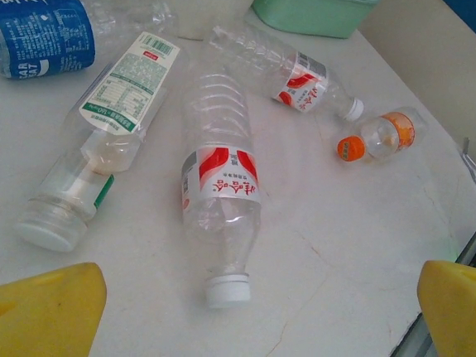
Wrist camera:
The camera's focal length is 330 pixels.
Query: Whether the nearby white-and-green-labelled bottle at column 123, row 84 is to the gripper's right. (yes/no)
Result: no
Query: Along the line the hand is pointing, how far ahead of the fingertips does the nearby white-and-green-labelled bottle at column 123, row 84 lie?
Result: Only counting the approach direction, the nearby white-and-green-labelled bottle at column 123, row 84 is forward of the fingertip plane by 18.8 cm.
